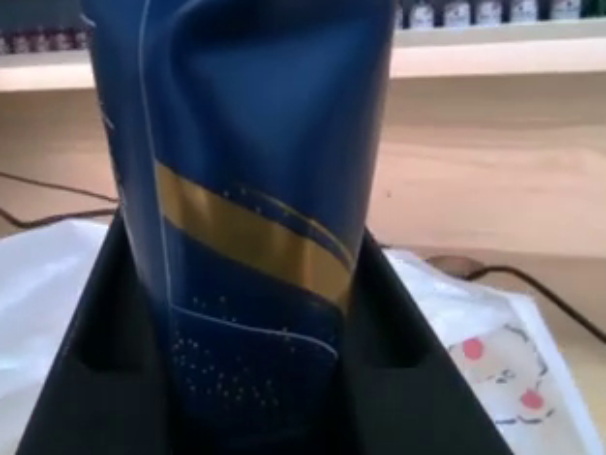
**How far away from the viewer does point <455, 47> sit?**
roughly 40.1 centimeters

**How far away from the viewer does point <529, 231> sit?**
roughly 53.4 centimeters

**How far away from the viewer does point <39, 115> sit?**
roughly 55.9 centimeters

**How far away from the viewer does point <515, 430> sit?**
roughly 25.9 centimeters

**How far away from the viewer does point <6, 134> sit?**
roughly 57.3 centimeters

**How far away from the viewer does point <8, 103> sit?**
roughly 55.8 centimeters

